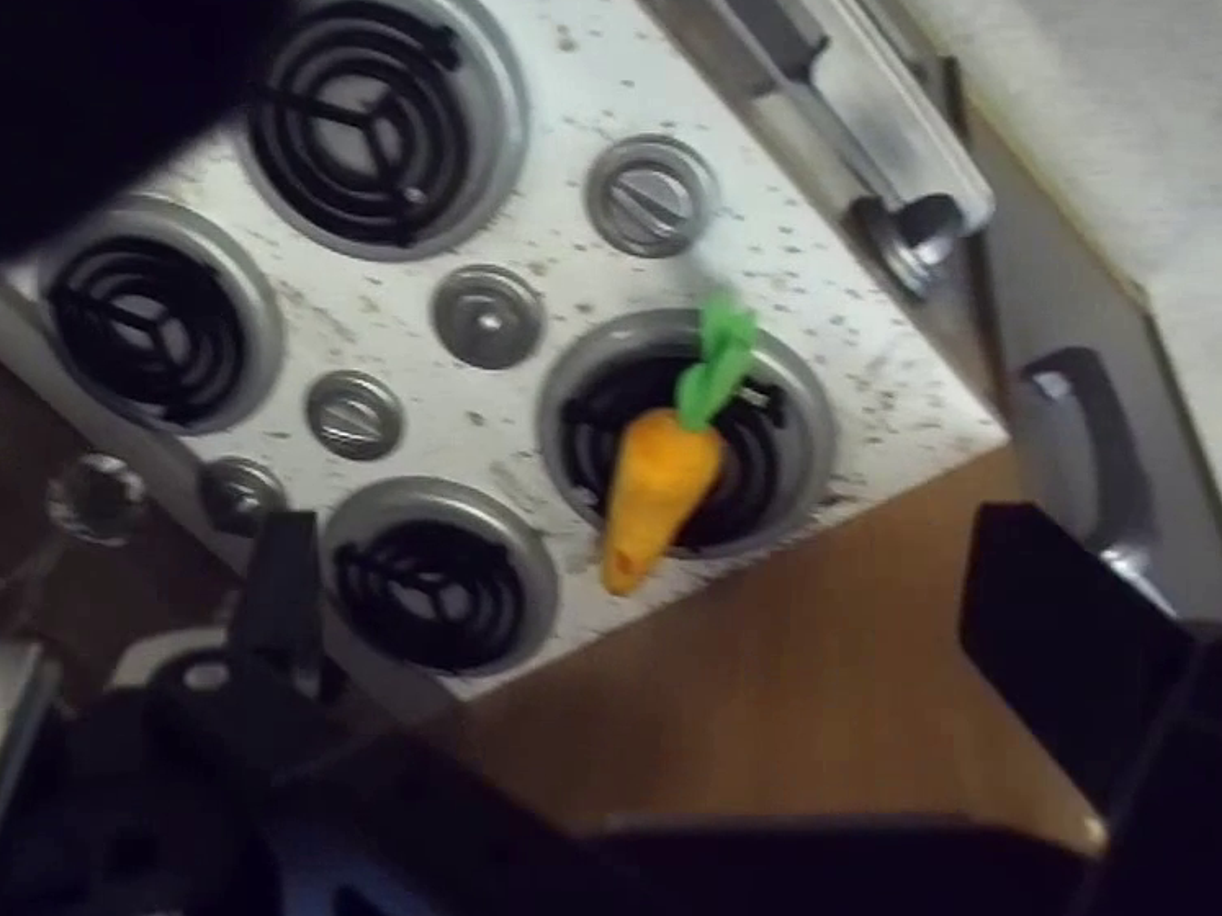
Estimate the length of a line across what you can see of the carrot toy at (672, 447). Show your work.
Physical span ≈ 4.2 cm
Endpoints: (634, 423), (718, 476)
Apparent span = √((718 - 634)² + (476 - 423)²) = 99 px
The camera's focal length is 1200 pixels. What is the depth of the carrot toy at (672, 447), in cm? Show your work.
Distance from the camera = focal length × physical span / apparent span = 1200 × 4.2 / 99 = 50.9 cm
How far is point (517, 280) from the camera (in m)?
0.534
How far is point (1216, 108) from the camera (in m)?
0.923
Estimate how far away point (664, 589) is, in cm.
59.2
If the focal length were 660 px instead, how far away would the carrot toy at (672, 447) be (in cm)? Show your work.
Distance from the camera = focal length × physical span / apparent span = 660 × 4.2 / 99 = 28.0 cm
